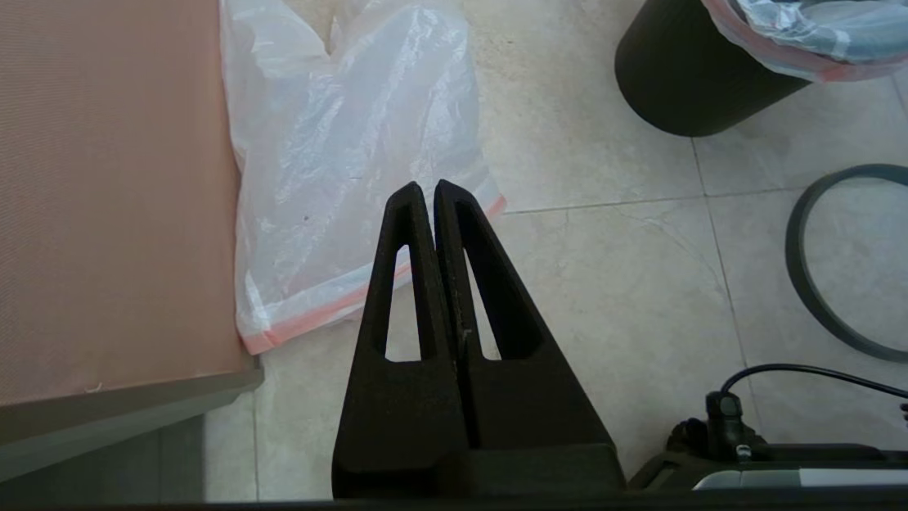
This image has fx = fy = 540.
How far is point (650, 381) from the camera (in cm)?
65.9
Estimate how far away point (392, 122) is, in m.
0.586
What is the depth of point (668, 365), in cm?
66.3
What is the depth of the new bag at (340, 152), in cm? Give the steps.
True span ≈ 27.2 cm
Endpoints: (236, 158), (479, 145)
Span in the image = sqrt((479 - 236)^2 + (158 - 145)^2) = 243 px
Depth = focal length * true span / span in the image = 540 * 27.2 / 243 = 60.4 cm
